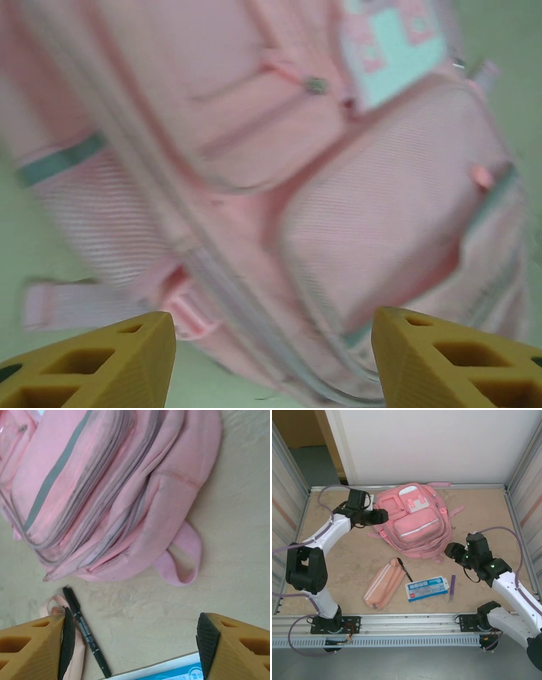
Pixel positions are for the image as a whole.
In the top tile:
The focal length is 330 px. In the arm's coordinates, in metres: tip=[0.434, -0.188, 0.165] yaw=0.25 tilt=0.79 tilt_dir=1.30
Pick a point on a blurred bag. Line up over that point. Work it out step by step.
Blurred bag: pixel (255, 153)
Spot straight below the gripper: (188, 298)
Error right in the image ≈ 0.027 m
Error up in the image ≈ 0.080 m
Image right, in the arm's axes = (cos(yaw), sin(yaw)) = (cos(0.25), sin(0.25)) = (0.969, 0.247)
Image up, in the arm's axes = (-sin(yaw), cos(yaw)) = (-0.247, 0.969)
Move = error right × image right + error up × image up = 0.027 × (0.969, 0.247) + 0.080 × (-0.247, 0.969) = (0.006, 0.084) m
Goal = tip + move = (0.434, -0.188) + (0.006, 0.084) = (0.440, -0.104) m
Length of the move = √(0.006² + 0.084²) = 0.084 m
Already lined up (within 0.02 m)? 0.084 ≥ 0.02, so no
